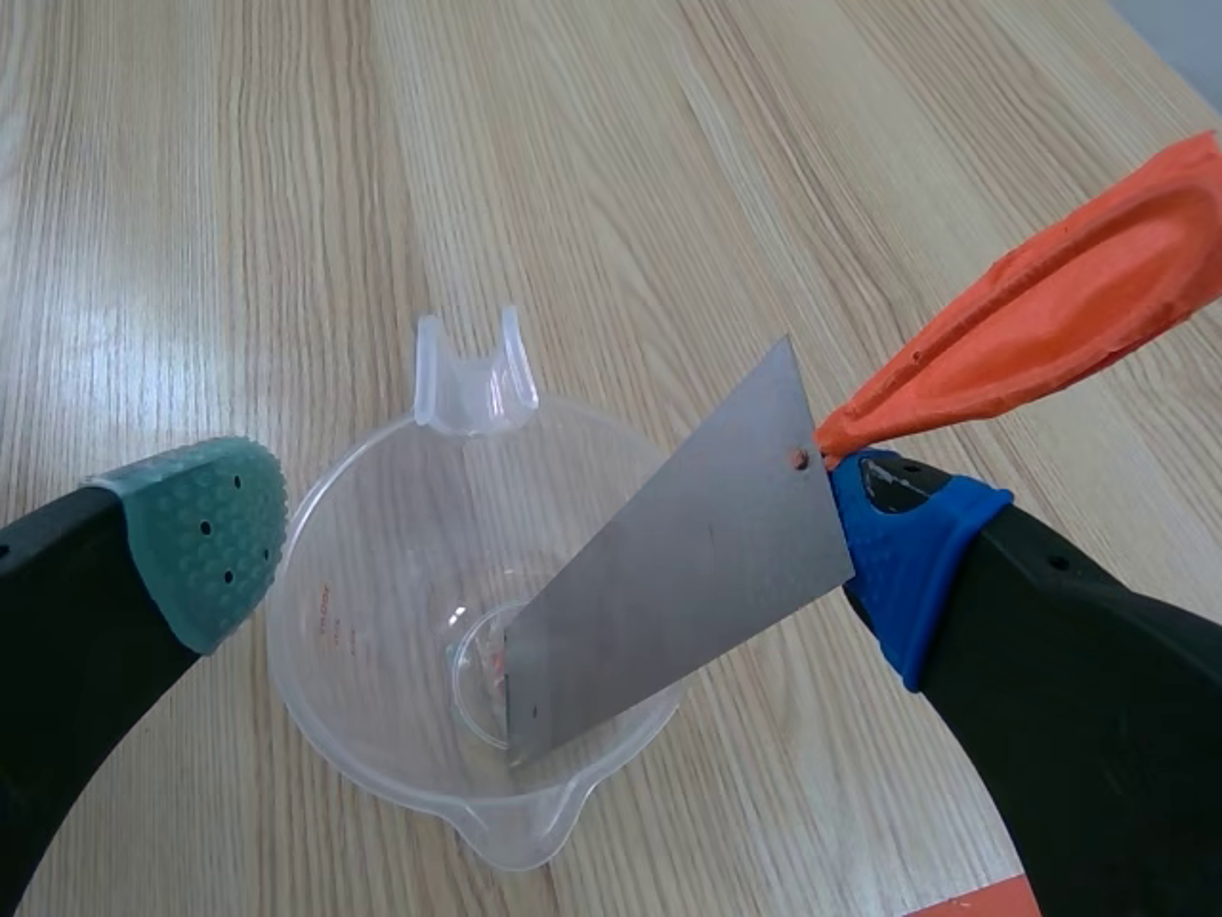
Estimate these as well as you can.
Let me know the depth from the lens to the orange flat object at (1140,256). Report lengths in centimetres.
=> about 7.9cm
